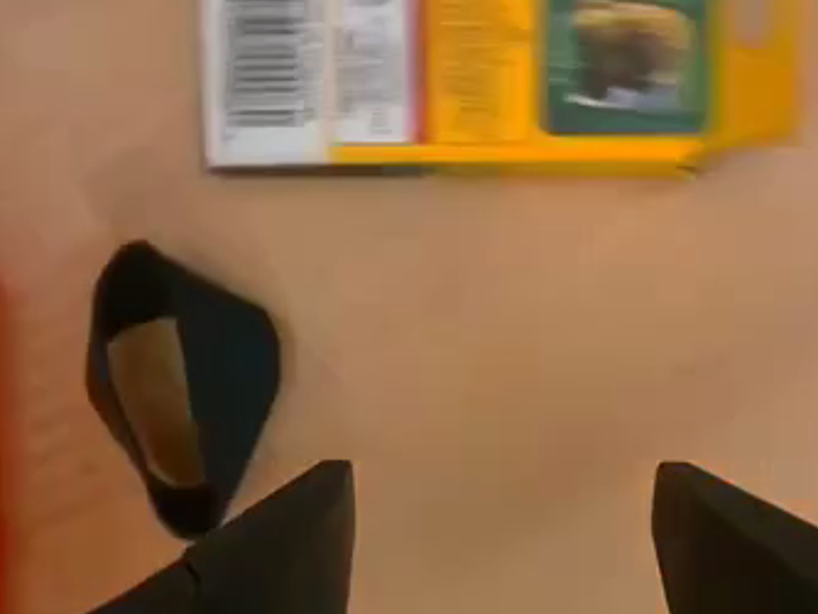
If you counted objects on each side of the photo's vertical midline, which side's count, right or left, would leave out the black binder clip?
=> right
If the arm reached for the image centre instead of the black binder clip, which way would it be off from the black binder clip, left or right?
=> right
